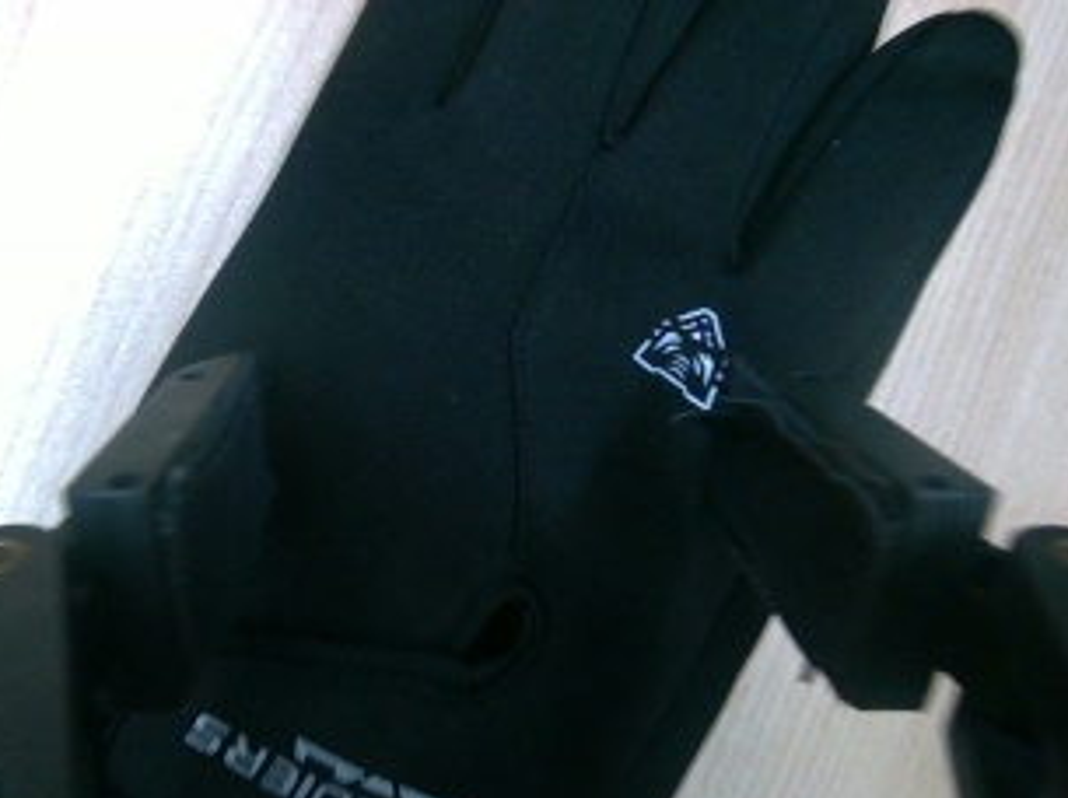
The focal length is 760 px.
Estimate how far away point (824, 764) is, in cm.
13.6
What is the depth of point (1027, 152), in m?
0.149
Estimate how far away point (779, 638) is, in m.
0.138
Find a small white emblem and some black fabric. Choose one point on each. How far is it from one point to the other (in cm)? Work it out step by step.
Small white emblem: pixel (681, 351), depth ≈ 11.0 cm
Black fabric: pixel (604, 190), depth ≈ 11.4 cm
Gap across the image ≈ 2.7 cm
Depth gap = 11.4 − 11.0 = 0.4 cm
Straight-line distance = √(gap across the image² + depth gap²) = √(2.7² + 0.4²) = 2.7 cm
